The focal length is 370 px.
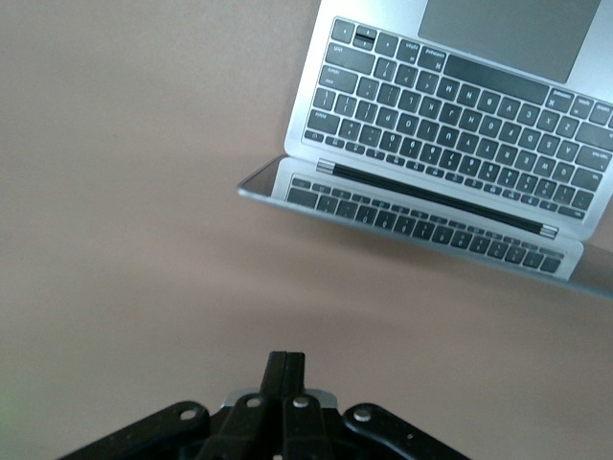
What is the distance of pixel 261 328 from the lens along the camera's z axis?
37.5cm

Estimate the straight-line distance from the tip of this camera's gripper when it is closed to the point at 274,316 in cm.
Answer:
21.0

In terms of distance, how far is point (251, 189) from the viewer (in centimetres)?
14.9

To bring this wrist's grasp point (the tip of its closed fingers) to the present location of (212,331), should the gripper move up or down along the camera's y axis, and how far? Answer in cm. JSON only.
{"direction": "down", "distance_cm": 3.6}

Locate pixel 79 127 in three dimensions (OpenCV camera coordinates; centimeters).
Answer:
(-20.5, -9.5, 32.8)

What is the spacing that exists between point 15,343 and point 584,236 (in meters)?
0.574

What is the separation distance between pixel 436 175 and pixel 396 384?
0.221 m

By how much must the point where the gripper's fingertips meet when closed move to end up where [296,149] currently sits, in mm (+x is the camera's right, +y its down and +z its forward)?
(-1, -137, 165)

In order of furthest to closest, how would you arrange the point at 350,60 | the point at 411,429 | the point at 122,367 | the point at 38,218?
the point at 122,367, the point at 38,218, the point at 350,60, the point at 411,429

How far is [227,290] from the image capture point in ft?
1.198

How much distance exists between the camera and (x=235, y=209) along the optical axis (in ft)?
1.134

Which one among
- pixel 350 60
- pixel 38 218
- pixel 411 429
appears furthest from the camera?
pixel 38 218

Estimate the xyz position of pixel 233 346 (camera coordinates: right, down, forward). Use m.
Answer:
(-0.078, 0.115, 0.380)

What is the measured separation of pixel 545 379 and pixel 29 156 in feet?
1.823

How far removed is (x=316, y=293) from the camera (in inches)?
14.42

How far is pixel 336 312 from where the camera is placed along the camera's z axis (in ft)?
1.217

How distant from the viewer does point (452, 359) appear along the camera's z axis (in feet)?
1.260

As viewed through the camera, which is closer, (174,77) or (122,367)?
(174,77)

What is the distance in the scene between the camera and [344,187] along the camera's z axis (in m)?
0.333

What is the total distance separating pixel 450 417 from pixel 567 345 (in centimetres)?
14.3

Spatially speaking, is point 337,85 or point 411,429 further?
point 337,85

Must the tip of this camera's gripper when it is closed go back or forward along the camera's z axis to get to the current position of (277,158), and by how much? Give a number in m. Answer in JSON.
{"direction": "forward", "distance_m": 0.168}

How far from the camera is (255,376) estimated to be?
1.275 ft

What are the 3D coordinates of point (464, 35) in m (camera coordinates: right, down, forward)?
(0.128, -0.164, 0.305)

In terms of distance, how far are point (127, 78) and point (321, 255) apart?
232 millimetres

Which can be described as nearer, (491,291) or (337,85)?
(337,85)

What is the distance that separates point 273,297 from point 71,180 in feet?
0.712
